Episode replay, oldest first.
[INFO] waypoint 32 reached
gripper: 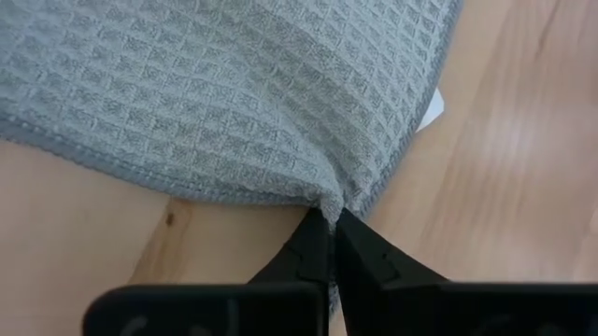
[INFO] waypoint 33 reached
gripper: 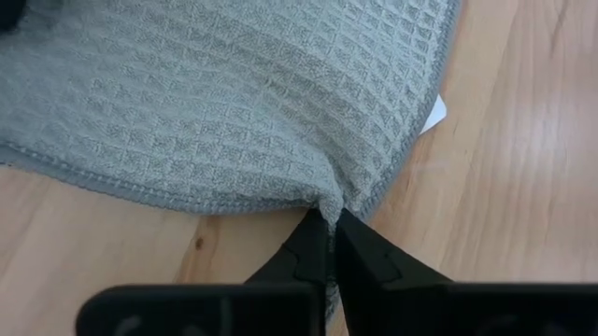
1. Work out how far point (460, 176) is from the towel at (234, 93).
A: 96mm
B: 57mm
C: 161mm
A
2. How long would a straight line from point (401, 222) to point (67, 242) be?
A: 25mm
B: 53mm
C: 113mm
C
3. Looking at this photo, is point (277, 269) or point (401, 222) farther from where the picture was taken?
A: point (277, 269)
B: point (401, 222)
B
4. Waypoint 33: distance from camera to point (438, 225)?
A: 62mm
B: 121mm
B
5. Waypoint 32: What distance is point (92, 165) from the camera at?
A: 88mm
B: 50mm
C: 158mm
A
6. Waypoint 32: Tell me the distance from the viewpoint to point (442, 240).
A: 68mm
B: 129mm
B
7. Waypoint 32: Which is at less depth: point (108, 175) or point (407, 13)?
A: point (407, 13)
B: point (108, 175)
B
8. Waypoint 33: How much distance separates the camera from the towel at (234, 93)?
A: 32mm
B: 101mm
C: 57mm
B
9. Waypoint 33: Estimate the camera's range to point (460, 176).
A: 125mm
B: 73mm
A
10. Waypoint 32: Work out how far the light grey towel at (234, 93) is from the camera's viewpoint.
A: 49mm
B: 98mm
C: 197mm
B
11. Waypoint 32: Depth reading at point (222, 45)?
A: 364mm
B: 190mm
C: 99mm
C
